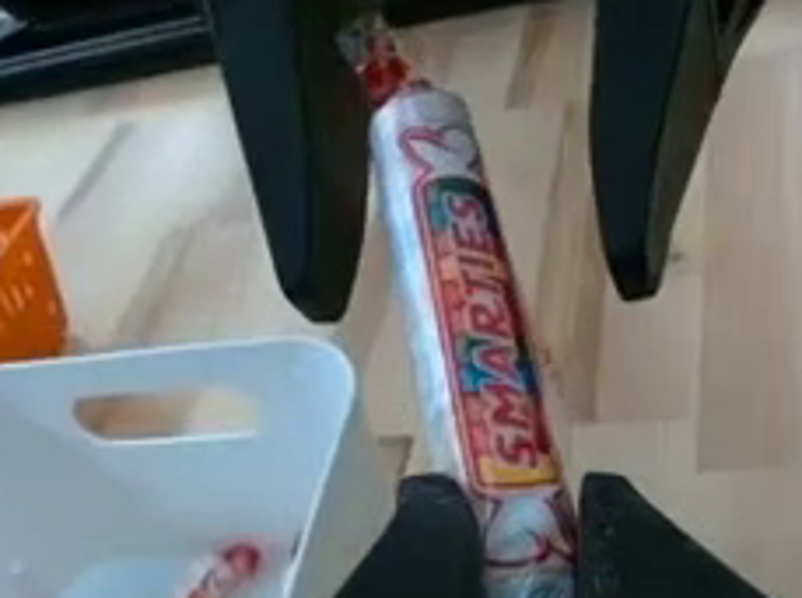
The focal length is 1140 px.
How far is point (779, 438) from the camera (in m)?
0.313
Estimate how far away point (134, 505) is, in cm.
33.2
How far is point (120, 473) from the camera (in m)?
0.324
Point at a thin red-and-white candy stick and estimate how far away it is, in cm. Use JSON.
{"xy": [460, 323], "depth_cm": 11.7}
